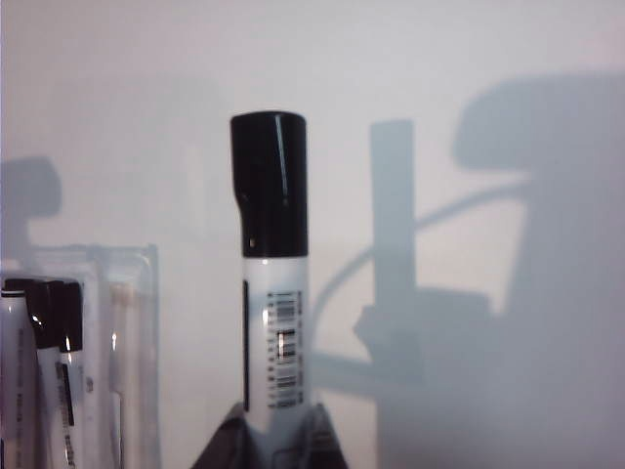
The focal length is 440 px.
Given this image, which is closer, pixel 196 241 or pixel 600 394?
pixel 600 394

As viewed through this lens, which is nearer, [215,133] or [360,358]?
[360,358]

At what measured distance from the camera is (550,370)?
142mm

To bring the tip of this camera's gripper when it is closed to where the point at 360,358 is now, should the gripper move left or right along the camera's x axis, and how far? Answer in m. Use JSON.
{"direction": "right", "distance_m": 0.025}

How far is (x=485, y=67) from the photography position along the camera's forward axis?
150 millimetres

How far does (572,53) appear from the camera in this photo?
0.458 feet

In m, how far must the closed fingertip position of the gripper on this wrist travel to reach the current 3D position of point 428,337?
0.078

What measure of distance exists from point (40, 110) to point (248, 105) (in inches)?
5.26

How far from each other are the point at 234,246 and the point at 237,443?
11.8cm

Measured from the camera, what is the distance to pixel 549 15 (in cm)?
14.2

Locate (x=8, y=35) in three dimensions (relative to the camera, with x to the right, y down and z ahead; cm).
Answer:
(-17.9, -11.4, 25.6)

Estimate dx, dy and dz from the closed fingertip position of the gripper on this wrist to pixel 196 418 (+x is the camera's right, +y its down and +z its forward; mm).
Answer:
(-45, 45, 103)

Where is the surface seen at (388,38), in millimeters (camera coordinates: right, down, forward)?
(26, -71, 164)

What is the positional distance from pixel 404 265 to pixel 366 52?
81mm

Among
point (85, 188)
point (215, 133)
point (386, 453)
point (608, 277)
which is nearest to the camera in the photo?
point (608, 277)

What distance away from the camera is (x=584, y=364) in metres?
0.138

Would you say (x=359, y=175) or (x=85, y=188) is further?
(x=85, y=188)

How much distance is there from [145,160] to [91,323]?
0.262ft

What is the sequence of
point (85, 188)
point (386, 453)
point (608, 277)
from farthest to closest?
point (85, 188) > point (386, 453) > point (608, 277)

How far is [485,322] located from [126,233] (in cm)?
16.6

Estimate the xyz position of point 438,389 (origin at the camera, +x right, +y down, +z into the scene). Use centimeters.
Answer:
(4.2, 5.5, 15.6)

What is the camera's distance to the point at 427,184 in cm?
15.8

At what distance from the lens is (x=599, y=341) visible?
0.136 meters

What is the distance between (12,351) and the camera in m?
0.222

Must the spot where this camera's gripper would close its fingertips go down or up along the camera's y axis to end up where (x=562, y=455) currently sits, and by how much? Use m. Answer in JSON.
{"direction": "down", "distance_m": 0.033}

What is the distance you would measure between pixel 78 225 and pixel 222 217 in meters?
0.089

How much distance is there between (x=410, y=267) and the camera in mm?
160
